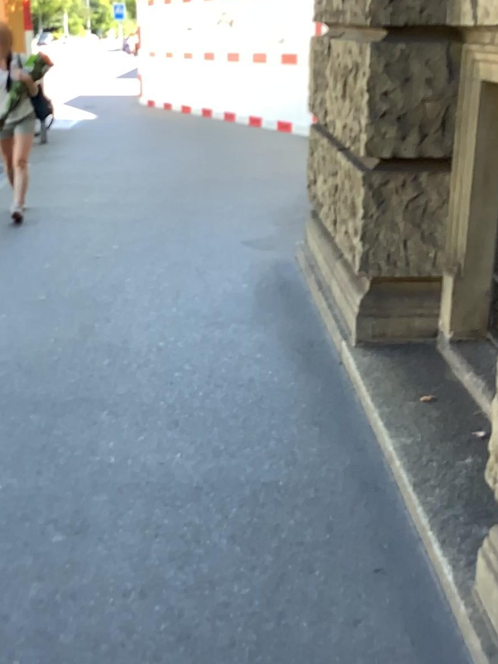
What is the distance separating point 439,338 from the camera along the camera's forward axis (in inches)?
143

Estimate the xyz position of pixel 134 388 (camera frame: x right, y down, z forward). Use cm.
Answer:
(-47, 23, 360)

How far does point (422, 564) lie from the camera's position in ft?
7.93

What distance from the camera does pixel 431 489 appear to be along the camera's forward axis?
2656 millimetres

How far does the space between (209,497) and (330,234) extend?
216 cm

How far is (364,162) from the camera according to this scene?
11.6ft

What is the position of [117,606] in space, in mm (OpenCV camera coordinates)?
(-331, 688, 2285)

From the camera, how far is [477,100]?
10.8 ft

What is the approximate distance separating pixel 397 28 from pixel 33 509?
7.19 ft

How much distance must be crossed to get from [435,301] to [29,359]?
1.79m

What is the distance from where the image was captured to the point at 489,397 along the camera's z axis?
321 cm

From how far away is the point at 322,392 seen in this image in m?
3.53

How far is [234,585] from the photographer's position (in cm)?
236

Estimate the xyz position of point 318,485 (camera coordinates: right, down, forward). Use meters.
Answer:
(0.22, 0.48, 2.84)

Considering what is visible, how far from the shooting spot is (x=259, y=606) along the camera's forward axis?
227 centimetres
